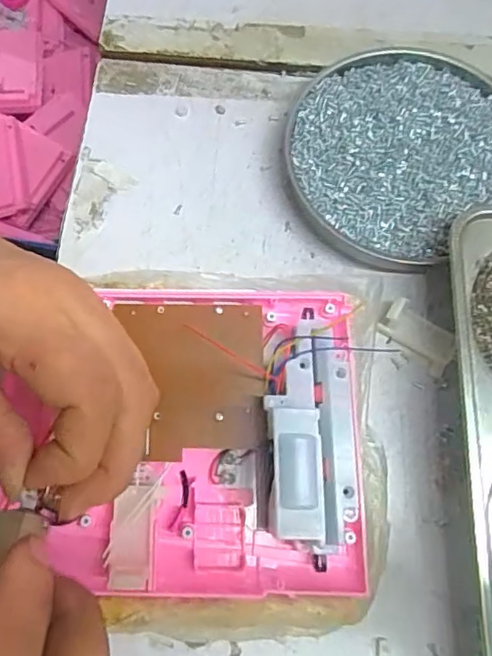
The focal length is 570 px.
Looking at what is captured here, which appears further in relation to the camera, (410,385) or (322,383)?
(410,385)

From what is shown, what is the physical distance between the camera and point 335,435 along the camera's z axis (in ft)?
0.850

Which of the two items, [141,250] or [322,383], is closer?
[322,383]

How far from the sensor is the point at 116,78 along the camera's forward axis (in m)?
0.357

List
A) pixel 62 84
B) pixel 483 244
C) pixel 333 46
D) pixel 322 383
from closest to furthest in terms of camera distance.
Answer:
pixel 322 383 < pixel 483 244 < pixel 333 46 < pixel 62 84

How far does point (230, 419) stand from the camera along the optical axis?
27.0 cm

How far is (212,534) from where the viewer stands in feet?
0.869

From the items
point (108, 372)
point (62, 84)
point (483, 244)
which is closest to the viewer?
point (108, 372)

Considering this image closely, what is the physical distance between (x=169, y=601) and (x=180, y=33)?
327mm

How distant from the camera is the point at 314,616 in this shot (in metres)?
0.256

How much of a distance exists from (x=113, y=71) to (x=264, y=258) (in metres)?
0.163

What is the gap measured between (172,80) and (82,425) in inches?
10.37

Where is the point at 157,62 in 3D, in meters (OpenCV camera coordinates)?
(-0.058, -0.174, 0.360)

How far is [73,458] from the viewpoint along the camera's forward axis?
0.590 ft

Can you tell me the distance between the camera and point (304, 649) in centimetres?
28.4

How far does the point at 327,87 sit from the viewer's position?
0.334m

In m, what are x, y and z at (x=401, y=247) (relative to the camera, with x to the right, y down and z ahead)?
(0.084, -0.045, 0.320)

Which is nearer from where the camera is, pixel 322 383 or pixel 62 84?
pixel 322 383

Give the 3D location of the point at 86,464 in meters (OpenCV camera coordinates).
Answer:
(-0.051, 0.043, 0.181)

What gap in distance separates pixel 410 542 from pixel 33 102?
77.7cm

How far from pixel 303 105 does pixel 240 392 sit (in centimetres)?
17.3

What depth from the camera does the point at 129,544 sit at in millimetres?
248

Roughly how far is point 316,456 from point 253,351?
0.204 feet
